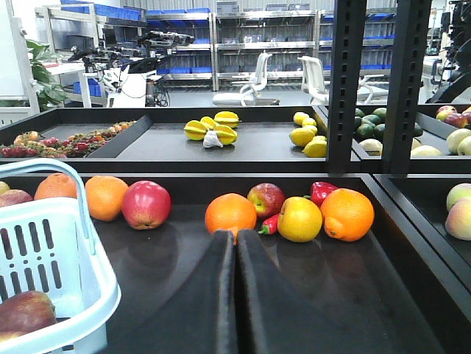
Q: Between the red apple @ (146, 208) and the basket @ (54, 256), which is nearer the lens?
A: The closer one is the basket.
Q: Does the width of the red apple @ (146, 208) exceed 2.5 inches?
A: Yes
